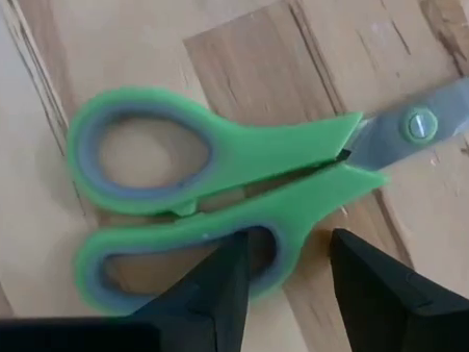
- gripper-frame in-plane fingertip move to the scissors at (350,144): 0.019 metres to the right; 0.031 metres up
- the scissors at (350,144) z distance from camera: 0.105 metres
